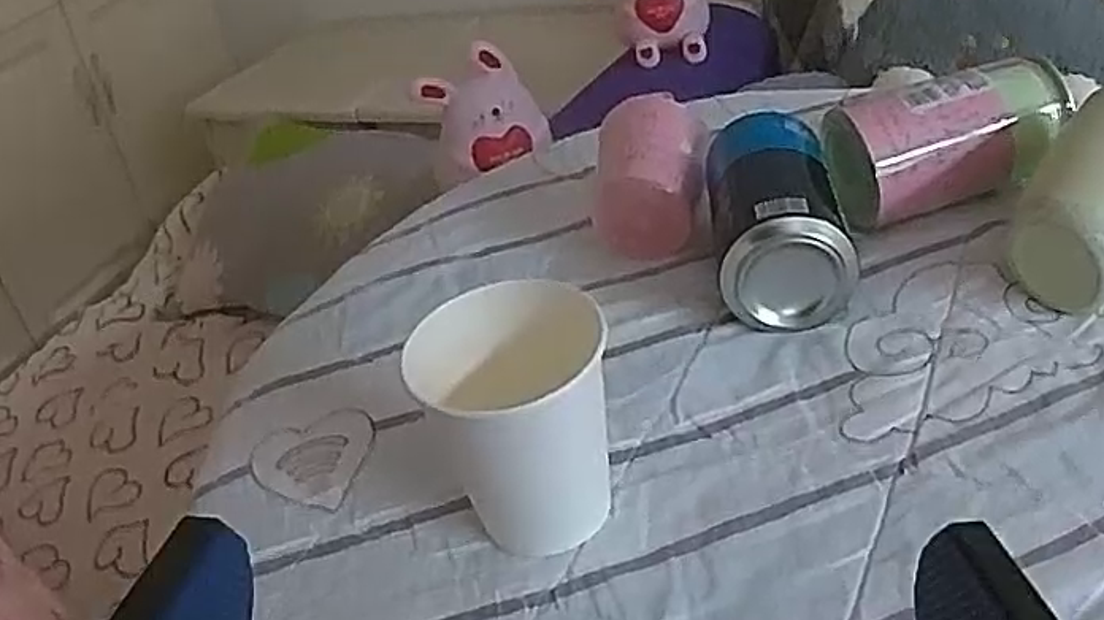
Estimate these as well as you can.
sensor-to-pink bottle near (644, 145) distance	52cm
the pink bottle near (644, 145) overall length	9cm
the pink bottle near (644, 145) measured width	5cm
